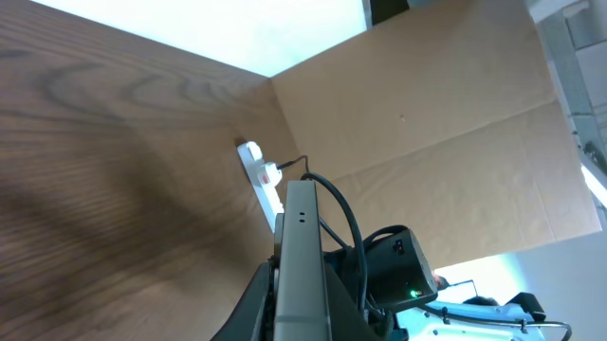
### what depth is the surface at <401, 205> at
102.8 cm

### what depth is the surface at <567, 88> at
298.3 cm

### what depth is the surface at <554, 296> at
312.7 cm

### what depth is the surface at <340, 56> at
99.8 cm

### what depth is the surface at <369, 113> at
100.5 cm

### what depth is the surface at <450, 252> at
100.7 cm

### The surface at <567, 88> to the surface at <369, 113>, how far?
313.6 cm

